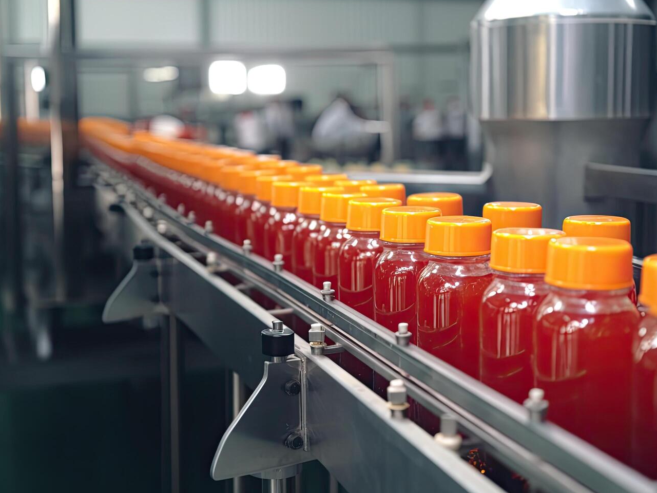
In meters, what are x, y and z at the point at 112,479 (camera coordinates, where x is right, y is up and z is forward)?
(-0.60, -0.65, 2.20)

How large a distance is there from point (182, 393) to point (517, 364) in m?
1.15

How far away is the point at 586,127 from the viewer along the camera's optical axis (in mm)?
1475

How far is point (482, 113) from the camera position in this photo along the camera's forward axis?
1.60 metres

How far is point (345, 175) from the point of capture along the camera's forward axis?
1.36m

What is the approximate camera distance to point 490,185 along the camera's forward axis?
1.73m

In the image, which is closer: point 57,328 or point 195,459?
point 195,459

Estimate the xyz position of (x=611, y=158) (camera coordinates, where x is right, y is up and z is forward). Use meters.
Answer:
(0.55, 0.17, 1.54)

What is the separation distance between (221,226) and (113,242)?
1.30 meters

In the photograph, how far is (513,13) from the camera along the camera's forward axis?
145 centimetres

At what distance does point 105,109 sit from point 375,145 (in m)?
6.14

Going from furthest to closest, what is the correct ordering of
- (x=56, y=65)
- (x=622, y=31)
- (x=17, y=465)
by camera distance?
1. (x=56, y=65)
2. (x=17, y=465)
3. (x=622, y=31)

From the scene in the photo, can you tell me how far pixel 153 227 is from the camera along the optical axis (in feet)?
5.76

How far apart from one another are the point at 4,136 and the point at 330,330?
3.78 m

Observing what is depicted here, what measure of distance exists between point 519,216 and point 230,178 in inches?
27.4

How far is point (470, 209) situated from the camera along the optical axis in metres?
1.86

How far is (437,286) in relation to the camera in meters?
0.67

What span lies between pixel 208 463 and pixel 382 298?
1149 millimetres

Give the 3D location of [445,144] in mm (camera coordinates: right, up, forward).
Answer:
(1359, 1186, 9157)

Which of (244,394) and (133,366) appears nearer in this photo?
(244,394)

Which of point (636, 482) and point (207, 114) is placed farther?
point (207, 114)

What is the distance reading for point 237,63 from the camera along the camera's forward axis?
332 inches

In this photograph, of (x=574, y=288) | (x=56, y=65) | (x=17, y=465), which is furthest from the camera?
(x=56, y=65)
